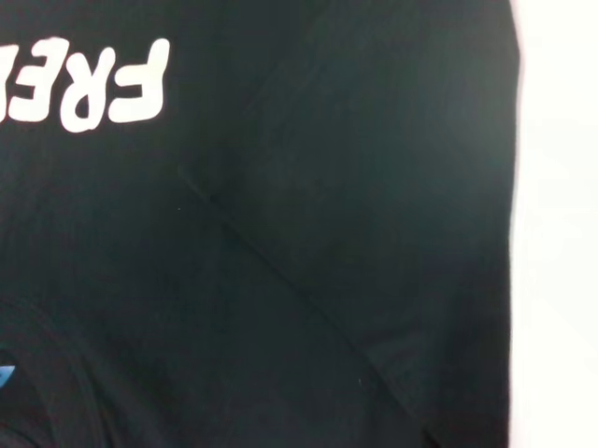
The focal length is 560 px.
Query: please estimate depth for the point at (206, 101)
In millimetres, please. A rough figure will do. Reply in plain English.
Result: The distance from the camera to the point at (206, 101) is 281mm.
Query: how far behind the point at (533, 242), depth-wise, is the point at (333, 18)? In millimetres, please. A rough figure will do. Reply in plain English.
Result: The depth of the point at (333, 18) minus the depth of the point at (533, 242) comes out to 55mm.
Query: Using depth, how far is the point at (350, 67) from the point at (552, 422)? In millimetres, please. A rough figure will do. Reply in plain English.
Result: As the crow flies, the point at (350, 67) to the point at (552, 422) is 163mm.
